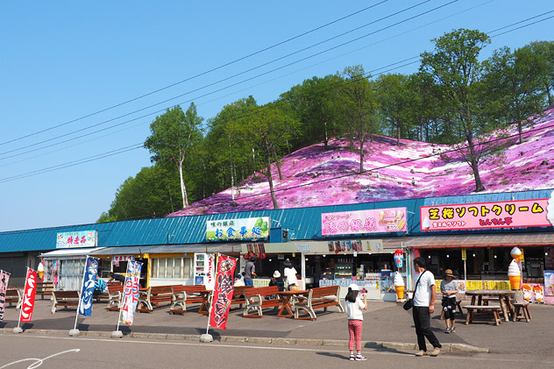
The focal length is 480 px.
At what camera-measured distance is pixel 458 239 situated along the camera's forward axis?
20.9 m

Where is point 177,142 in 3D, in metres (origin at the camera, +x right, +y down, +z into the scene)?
(-13.73, -5.79, 67.25)

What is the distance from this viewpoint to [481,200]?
22669 mm

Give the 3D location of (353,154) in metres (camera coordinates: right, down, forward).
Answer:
(11.17, -4.32, 70.11)

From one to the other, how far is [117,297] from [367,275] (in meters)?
11.3

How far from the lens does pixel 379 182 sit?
186ft

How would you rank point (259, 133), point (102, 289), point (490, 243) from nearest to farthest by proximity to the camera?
point (490, 243) < point (102, 289) < point (259, 133)

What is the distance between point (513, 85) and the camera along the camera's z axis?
64.3 meters

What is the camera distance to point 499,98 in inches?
2324

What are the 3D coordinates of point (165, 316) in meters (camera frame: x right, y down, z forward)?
(-4.19, 4.97, 18.05)

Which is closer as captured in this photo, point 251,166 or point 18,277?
point 18,277

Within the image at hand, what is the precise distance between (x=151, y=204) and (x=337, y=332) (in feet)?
225

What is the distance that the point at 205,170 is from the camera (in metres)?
76.6

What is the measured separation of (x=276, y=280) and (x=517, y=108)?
51.6 metres

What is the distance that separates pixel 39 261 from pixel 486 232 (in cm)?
3277

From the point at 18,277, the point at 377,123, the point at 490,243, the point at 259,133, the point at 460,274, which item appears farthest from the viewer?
the point at 377,123

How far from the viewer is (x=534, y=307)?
697 inches

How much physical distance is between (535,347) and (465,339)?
154cm

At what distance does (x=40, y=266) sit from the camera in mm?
33643

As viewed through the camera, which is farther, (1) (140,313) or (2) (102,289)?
(2) (102,289)

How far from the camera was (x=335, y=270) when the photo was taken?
2413cm

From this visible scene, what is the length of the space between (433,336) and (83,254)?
26.3m

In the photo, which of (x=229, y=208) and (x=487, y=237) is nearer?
(x=487, y=237)
